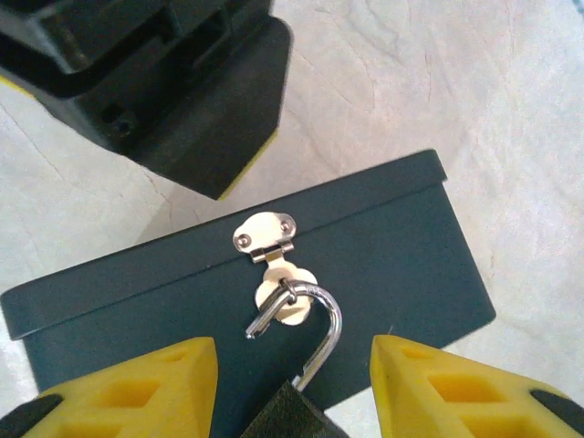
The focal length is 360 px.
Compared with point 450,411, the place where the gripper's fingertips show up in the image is higher.
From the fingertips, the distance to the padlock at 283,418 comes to 3.1 cm.
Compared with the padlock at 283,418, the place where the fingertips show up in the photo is higher.
